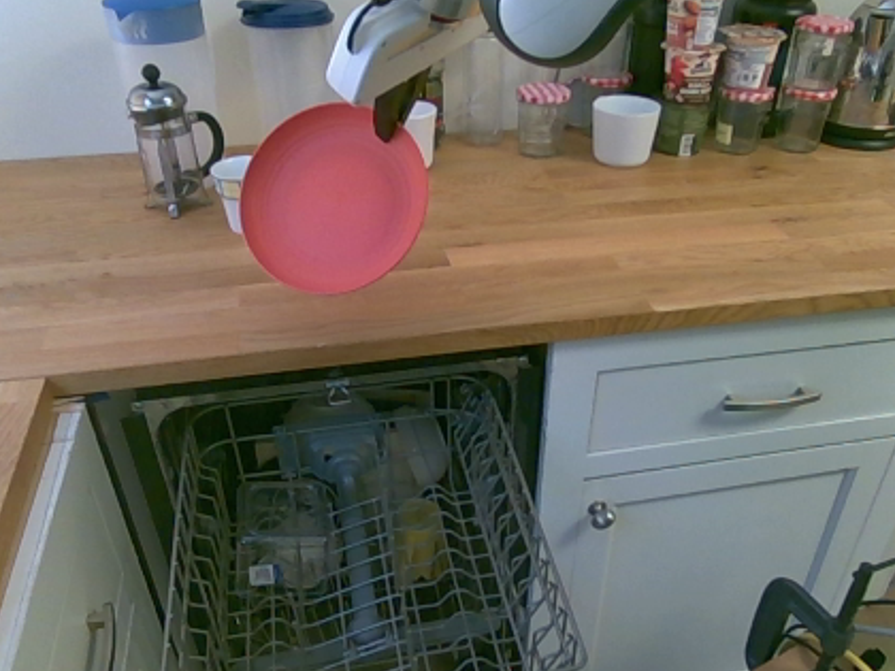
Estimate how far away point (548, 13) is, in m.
0.555
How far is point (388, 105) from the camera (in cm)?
79.7
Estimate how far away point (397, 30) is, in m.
0.663
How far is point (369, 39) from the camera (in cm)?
66.2
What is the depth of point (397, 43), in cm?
68.6
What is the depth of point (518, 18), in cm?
56.4
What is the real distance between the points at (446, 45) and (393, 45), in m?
0.099
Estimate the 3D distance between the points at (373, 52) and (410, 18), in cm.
4.0
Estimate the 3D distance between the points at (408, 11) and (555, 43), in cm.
15.9
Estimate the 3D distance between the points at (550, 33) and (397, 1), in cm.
16.1
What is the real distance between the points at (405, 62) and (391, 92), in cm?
6.5
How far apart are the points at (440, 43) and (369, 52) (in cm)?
10.3
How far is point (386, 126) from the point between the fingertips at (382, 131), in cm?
2.3
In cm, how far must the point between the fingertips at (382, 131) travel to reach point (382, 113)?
3.1
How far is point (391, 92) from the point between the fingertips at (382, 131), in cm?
6.4
